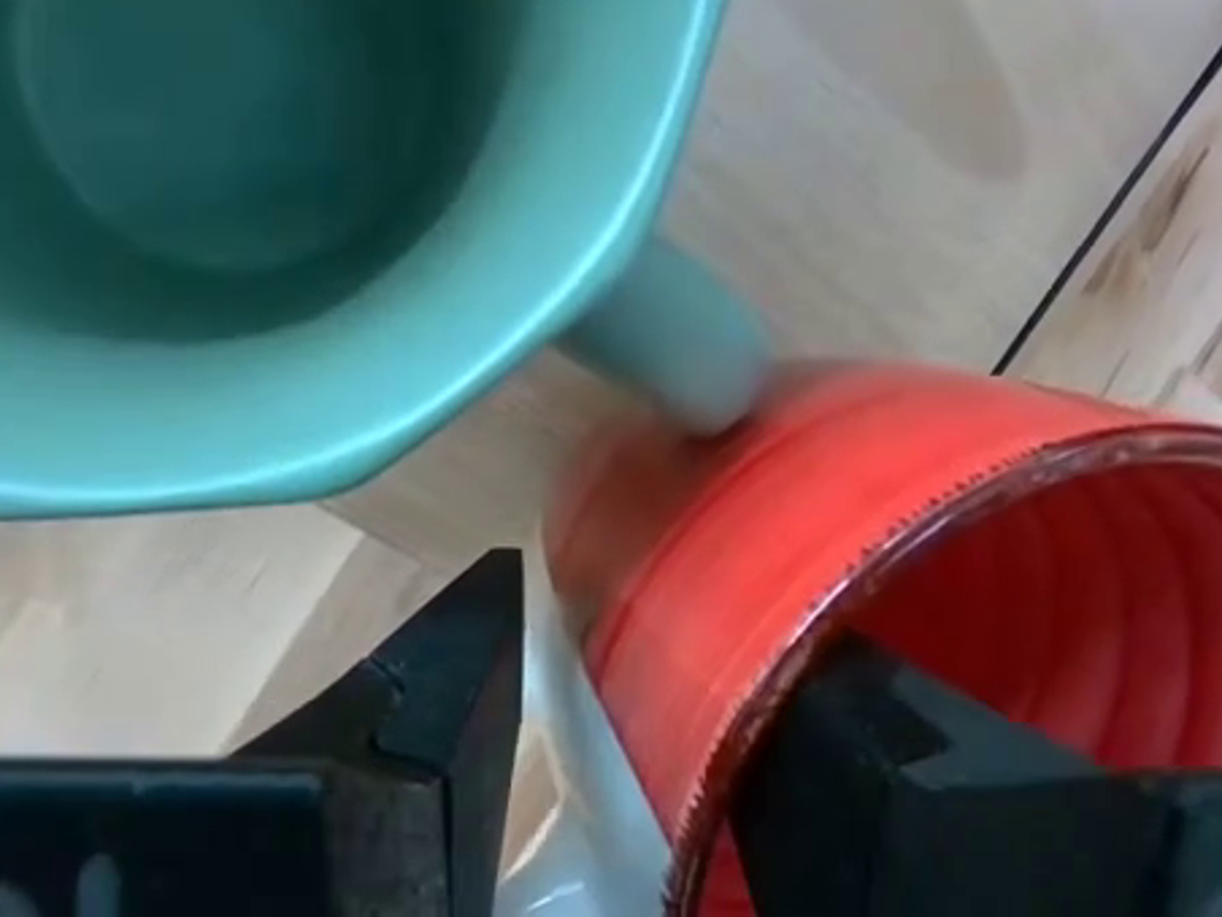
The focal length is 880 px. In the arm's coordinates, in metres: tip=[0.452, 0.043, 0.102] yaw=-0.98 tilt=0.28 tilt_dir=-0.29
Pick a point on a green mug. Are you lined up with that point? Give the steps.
Green mug: pixel (185, 201)
Where the gripper would land: (486, 440)
Gap right in the picture ≈ -0.060 m
Gap up in the picture ≈ 0.052 m
Picture right, in the arm's axes = (cos(yaw), sin(yaw)) = (cos(-0.98), sin(-0.98)) = (0.557, -0.830)
Picture up, in the arm's axes = (-sin(yaw), cos(yaw)) = (0.830, 0.557)
Move = gap right × picture right + gap up × picture up = -0.060 × (0.557, -0.830) + 0.052 × (0.830, 0.557) = (0.010, 0.079) m
Goal = tip + move = (0.452, 0.043) + (0.010, 0.079) = (0.462, 0.122) m
Length of the move = √(0.010² + 0.079²) = 0.080 m
Lined up (within 0.02 m)? 0.080 ≥ 0.02, so no
